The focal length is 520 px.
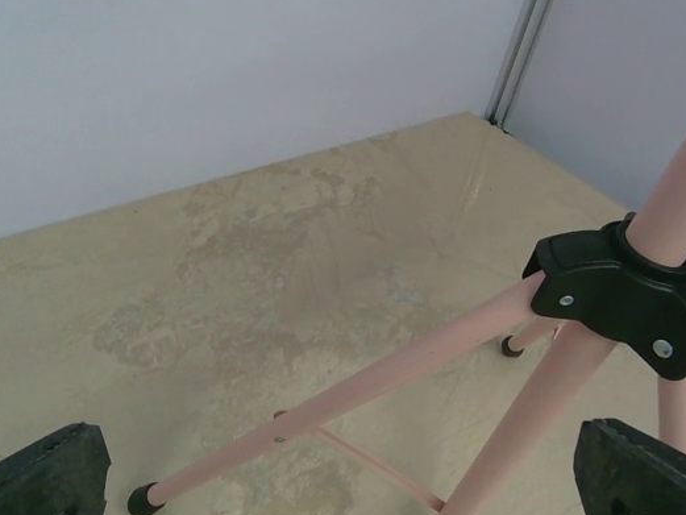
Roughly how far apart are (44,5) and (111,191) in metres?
0.192

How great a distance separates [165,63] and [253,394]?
0.330 m

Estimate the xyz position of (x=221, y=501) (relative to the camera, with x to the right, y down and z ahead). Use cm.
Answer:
(-8.4, 16.9, 35.0)

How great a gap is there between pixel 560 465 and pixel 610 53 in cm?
58.2

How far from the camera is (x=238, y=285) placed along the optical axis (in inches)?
19.79

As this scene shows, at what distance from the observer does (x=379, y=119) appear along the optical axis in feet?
2.435

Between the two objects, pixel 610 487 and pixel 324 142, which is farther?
pixel 324 142

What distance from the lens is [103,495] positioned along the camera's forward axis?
0.094 meters

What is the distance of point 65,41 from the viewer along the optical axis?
17.25 inches

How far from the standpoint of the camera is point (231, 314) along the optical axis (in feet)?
1.556

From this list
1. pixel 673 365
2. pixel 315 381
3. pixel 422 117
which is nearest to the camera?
pixel 673 365

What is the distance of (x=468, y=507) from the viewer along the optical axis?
0.906 feet

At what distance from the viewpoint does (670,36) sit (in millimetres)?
656

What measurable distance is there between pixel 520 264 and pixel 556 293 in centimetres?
43.6

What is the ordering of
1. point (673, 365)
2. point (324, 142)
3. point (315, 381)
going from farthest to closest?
point (324, 142) > point (315, 381) > point (673, 365)

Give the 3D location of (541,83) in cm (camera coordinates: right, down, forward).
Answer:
(31.3, -27.3, 81.6)

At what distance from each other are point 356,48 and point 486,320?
532mm

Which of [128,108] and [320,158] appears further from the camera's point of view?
[320,158]

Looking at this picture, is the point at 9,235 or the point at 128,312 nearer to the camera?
the point at 128,312

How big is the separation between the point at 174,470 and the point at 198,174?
0.356m

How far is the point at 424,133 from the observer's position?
2.565 feet

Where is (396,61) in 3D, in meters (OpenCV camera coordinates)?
(0.072, -0.262, 0.693)

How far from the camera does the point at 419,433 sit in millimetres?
409
